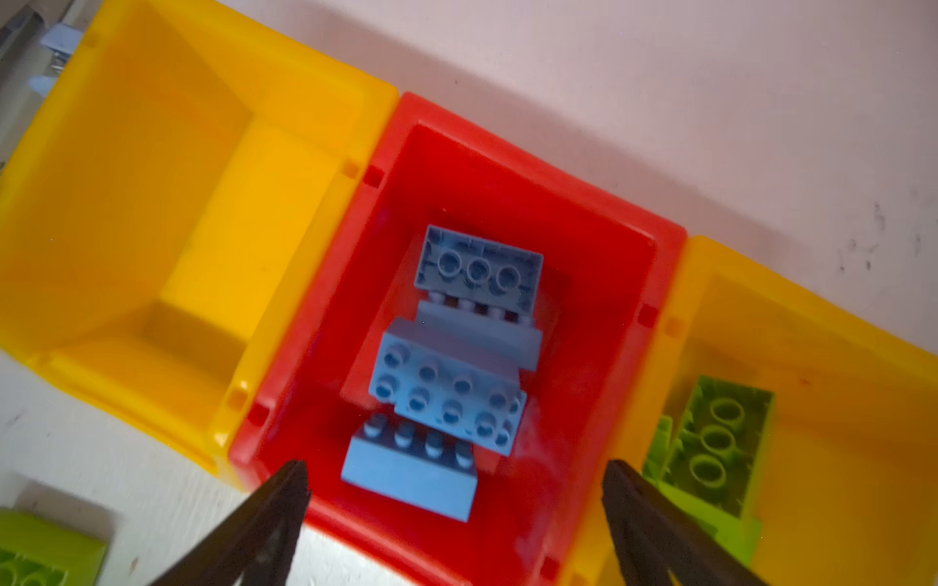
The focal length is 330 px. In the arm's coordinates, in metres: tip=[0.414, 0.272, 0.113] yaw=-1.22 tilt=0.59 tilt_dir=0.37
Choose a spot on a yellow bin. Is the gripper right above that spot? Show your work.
Yellow bin: pixel (806, 346)
Going straight down, the gripper lands at: (449, 425)
Offset right in the picture ≈ 0.148 m
Offset up in the picture ≈ 0.033 m
Picture right, in the arm's axes = (cos(yaw), sin(yaw)) = (cos(-1.22), sin(-1.22)) = (0.344, -0.939)
Picture up, in the arm's axes = (-sin(yaw), cos(yaw)) = (0.939, 0.344)
Move = offset right * picture right + offset up * picture up = 0.148 * (0.344, -0.939) + 0.033 * (0.939, 0.344) = (0.082, -0.128) m
Target = tip + move = (0.414, 0.272) + (0.082, -0.128) = (0.496, 0.144) m
Distance to move = sqrt(0.082^2 + (-0.128)^2) = 0.152 m
Lined up (within 0.02 m)? 0.152 >= 0.02, so no
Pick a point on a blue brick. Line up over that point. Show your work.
Blue brick: pixel (451, 385)
Going straight down, the gripper lands at: (449, 425)
Offset right in the picture ≈ 0.001 m
Offset up in the picture ≈ 0.017 m
Picture right, in the arm's axes = (cos(yaw), sin(yaw)) = (cos(-1.22), sin(-1.22)) = (0.344, -0.939)
Picture up, in the arm's axes = (-sin(yaw), cos(yaw)) = (0.939, 0.344)
Move = offset right * picture right + offset up * picture up = 0.001 * (0.344, -0.939) + 0.017 * (0.939, 0.344) = (0.016, 0.005) m
Target = tip + move = (0.414, 0.272) + (0.016, 0.005) = (0.430, 0.277) m
Distance to move = sqrt(0.016^2 + 0.005^2) = 0.017 m
Lined up before moving (within 0.02 m)? 0.017 < 0.02, so yes
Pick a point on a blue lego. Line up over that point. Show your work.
Blue lego: pixel (402, 460)
Going straight down, the gripper lands at: (449, 425)
Offset right in the picture ≈ -0.022 m
Offset up in the picture ≈ -0.017 m
Picture right, in the arm's axes = (cos(yaw), sin(yaw)) = (cos(-1.22), sin(-1.22)) = (0.344, -0.939)
Picture up, in the arm's axes = (-sin(yaw), cos(yaw)) = (0.939, 0.344)
Move = offset right * picture right + offset up * picture up = -0.022 * (0.344, -0.939) + (-0.017) * (0.939, 0.344) = (-0.024, 0.015) m
Target = tip + move = (0.414, 0.272) + (-0.024, 0.015) = (0.390, 0.287) m
Distance to move = sqrt((-0.024)^2 + 0.015^2) = 0.028 m
Lined up before moving (within 0.02 m)? 0.028 >= 0.02, so no
